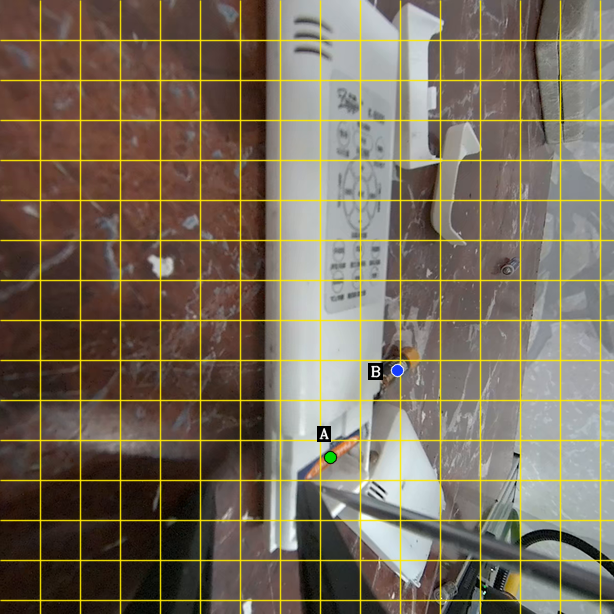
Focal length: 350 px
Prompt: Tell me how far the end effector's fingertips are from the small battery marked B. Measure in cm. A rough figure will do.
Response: 10cm

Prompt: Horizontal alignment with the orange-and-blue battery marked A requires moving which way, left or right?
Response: right

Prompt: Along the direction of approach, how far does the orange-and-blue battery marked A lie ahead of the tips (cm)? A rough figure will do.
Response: 2cm

